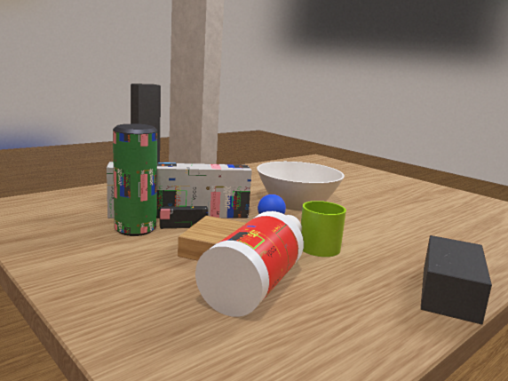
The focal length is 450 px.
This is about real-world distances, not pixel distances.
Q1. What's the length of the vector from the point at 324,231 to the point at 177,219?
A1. Approx. 19.3 cm.

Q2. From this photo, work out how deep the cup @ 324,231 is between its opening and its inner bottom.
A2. Approx. 4.8 cm.

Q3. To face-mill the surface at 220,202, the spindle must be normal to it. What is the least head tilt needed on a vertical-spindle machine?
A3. Approx. 90°.

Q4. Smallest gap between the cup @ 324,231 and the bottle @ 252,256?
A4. Approx. 1.3 cm.

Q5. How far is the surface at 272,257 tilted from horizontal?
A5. Approx. 58°.

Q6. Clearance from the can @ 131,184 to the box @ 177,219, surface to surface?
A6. Approx. 0.5 cm.

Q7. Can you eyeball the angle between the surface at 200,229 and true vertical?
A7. Approx. 90°.

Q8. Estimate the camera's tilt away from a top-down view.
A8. Approx. 74°.

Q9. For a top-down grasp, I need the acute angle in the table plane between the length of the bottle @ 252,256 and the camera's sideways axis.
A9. Approx. 66°.

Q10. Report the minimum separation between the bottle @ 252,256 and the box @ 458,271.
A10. Approx. 12.2 cm.

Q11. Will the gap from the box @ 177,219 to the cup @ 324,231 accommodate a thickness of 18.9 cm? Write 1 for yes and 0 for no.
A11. 0

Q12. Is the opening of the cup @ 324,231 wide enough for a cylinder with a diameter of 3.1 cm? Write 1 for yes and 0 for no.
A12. 1

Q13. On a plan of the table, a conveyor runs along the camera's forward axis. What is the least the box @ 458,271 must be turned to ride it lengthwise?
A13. Approx. 20°.

